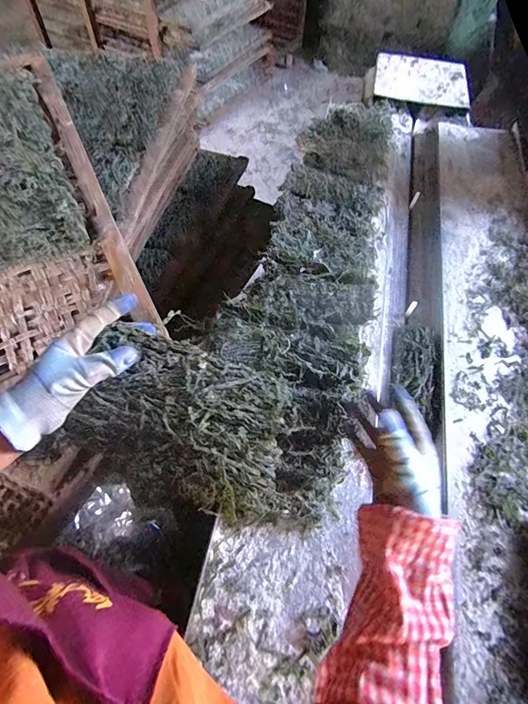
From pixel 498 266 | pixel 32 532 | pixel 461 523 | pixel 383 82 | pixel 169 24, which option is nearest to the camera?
pixel 461 523

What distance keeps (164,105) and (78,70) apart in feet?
0.912

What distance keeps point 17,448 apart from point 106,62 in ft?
3.885

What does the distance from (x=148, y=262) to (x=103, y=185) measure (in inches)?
8.12

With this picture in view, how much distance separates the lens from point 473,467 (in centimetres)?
58.4

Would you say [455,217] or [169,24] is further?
[169,24]

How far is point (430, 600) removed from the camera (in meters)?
0.333

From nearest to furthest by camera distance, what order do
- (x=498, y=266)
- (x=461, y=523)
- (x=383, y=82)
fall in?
(x=461, y=523) → (x=498, y=266) → (x=383, y=82)

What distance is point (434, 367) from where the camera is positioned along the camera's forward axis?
2.231 ft

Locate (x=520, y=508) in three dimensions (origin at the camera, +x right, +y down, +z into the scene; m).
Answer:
(0.393, 0.239, 0.559)

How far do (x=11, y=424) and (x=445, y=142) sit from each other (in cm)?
124.8

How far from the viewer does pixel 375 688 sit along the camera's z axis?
0.303 m

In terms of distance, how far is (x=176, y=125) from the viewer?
3.053 ft

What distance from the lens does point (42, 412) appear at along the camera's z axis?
33.7 cm

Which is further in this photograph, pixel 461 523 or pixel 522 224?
pixel 522 224

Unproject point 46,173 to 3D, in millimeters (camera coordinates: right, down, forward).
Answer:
(-378, -311, 637)

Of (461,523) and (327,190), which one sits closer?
(461,523)

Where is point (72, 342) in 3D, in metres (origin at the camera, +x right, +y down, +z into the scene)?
(-0.189, -0.009, 0.361)

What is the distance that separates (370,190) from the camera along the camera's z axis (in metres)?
0.882

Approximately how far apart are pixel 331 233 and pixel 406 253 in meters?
0.219

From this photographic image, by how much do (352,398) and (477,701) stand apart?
38.8 centimetres

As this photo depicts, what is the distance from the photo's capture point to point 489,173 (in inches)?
40.17

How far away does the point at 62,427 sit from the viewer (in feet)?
1.196
